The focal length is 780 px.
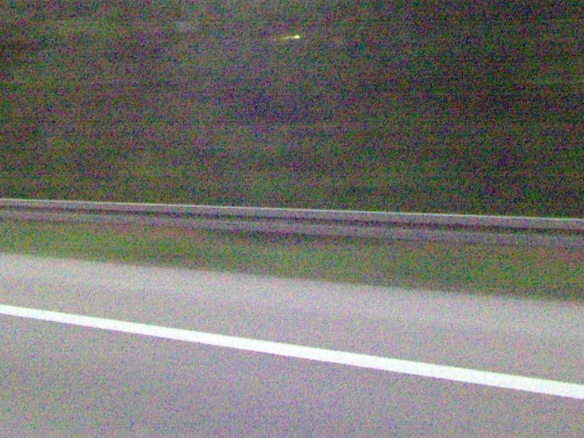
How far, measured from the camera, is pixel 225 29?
15.1 metres

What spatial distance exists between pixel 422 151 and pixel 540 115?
10.2 ft

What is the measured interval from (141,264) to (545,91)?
8.60m

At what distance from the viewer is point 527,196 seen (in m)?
14.1

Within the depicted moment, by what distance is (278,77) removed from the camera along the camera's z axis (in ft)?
46.2

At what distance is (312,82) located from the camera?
45.8ft

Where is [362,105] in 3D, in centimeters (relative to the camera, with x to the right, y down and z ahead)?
(123, -194, 1382)

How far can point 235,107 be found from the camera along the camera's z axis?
51.7ft

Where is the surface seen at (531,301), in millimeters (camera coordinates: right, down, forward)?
(2406, 789, 8088)

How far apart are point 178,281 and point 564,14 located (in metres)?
8.70

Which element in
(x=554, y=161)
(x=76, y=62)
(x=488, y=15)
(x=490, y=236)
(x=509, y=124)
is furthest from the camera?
(x=76, y=62)

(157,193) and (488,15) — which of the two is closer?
(488,15)

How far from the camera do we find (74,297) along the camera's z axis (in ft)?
27.4

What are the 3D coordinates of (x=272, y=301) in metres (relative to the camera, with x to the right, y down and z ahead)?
(-0.20, 0.80, 8.12)

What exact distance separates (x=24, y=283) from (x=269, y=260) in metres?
3.01

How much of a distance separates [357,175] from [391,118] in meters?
1.15

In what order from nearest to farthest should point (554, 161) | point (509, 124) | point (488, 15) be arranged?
point (488, 15)
point (554, 161)
point (509, 124)

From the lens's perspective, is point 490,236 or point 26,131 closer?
point 490,236

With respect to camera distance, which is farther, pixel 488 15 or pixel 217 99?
pixel 217 99

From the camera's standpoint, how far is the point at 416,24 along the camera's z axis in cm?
1360

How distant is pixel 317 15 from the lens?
553 inches

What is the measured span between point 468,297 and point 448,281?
0.67 metres

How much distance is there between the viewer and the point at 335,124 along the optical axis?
1466 cm
